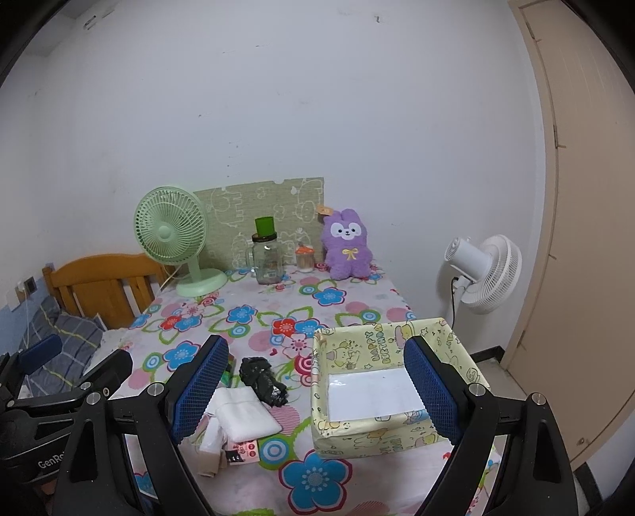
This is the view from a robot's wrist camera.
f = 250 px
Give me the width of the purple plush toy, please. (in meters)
0.119
